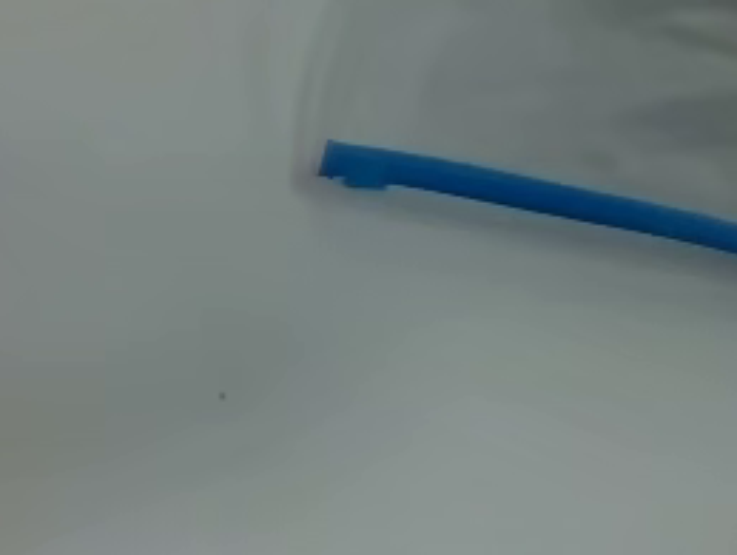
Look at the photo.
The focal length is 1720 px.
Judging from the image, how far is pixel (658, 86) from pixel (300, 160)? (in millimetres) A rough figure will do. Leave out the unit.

108

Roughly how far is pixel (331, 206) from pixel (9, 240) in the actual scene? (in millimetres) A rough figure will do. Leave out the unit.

88

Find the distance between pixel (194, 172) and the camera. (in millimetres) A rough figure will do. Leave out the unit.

494

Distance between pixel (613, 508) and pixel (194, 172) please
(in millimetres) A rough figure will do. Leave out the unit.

155

